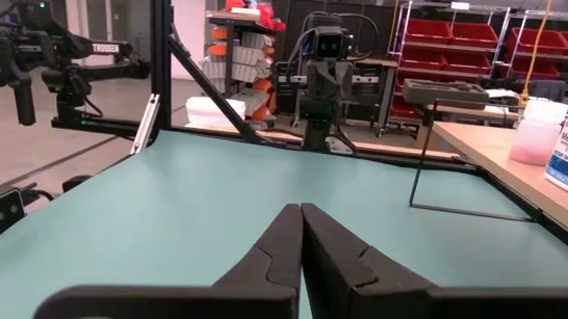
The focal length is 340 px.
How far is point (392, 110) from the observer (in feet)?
13.318

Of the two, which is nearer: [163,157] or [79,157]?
[163,157]

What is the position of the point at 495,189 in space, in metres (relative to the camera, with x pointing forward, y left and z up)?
(0.682, -0.416, -0.059)

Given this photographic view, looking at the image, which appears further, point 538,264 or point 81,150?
point 81,150

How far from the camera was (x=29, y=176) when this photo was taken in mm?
2294

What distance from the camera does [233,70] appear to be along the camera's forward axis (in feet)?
8.799

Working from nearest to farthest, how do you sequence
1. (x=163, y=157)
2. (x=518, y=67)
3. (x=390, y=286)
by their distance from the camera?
(x=390, y=286) → (x=163, y=157) → (x=518, y=67)

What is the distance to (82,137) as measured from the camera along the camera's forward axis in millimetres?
3236

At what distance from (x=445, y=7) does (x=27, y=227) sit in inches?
177.87

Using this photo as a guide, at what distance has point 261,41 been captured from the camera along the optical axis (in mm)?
2853

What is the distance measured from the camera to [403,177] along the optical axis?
2.285 feet

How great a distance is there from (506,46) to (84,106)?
4452 millimetres

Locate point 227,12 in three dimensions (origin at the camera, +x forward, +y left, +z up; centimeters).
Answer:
(251.6, 43.3, 111.1)

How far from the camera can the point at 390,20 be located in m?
3.889

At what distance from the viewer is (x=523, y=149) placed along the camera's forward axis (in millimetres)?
365

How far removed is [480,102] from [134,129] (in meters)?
2.214

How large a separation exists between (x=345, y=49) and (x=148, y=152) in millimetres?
432

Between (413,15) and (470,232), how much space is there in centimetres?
406.0

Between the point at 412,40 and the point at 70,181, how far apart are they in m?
4.028

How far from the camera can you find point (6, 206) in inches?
14.51

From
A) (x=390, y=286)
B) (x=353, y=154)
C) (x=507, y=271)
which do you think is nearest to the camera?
(x=390, y=286)

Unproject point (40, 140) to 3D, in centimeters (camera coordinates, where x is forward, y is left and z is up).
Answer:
(303.6, 231.4, 17.7)

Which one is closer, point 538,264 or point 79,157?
point 538,264
